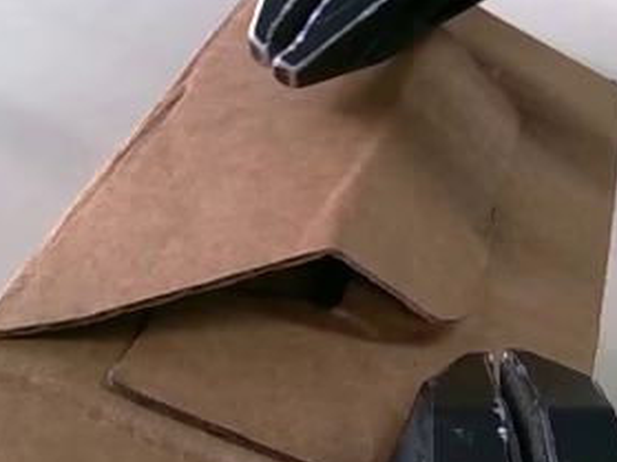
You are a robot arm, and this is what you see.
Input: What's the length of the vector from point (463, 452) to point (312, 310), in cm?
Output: 3.4 centimeters
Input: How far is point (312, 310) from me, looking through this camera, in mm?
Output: 103 millimeters
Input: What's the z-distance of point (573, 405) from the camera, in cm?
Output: 7.7 centimeters
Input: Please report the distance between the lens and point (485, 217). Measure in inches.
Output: 4.7 inches
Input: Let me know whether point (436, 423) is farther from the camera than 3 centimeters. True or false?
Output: True
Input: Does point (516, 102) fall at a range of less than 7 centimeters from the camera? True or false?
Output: False
